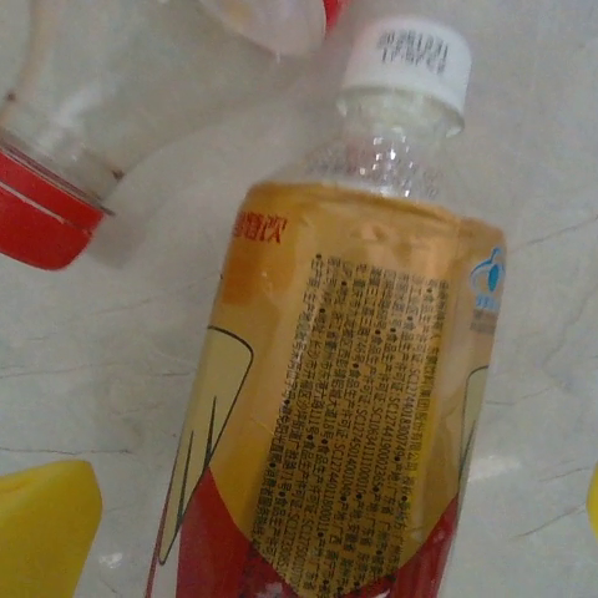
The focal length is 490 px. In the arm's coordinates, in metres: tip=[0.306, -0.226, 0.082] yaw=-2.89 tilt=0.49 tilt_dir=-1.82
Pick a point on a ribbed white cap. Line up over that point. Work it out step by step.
Ribbed white cap: pixel (404, 57)
Where the gripper would land: (343, 485)
Error right in the image ~ 0.018 m
Error up in the image ~ 0.088 m
Image right, in the arm's axes = (cos(yaw), sin(yaw)) = (cos(-2.89), sin(-2.89)) = (-0.969, -0.249)
Image up, in the arm's axes = (-sin(yaw), cos(yaw)) = (0.249, -0.969)
Move = error right * image right + error up * image up = 0.018 * (-0.969, -0.249) + 0.088 * (0.249, -0.969) = (0.004, -0.090) m
Goal = tip + move = (0.306, -0.226) + (0.004, -0.090) = (0.310, -0.316) m
Distance to move = sqrt(0.004**2 + (-0.090)**2) = 0.090 m
Lined up before the move (within 0.02 m)? 0.090 >= 0.02, so no
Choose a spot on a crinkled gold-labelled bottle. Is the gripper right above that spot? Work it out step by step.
Crinkled gold-labelled bottle: pixel (353, 374)
Where the gripper would land: (343, 485)
Error right in the image ~ 0.002 m
Error up in the image ~ 0.022 m
Image right, in the arm's axes = (cos(yaw), sin(yaw)) = (cos(-2.89), sin(-2.89)) = (-0.969, -0.249)
Image up, in the arm's axes = (-sin(yaw), cos(yaw)) = (0.249, -0.969)
Move = error right * image right + error up * image up = 0.002 * (-0.969, -0.249) + 0.022 * (0.249, -0.969) = (0.004, -0.022) m
Goal = tip + move = (0.306, -0.226) + (0.004, -0.022) = (0.310, -0.248) m
Distance to move = sqrt(0.004**2 + (-0.022)**2) = 0.022 m
Lined up (within 0.02 m)? 0.022 >= 0.02, so no
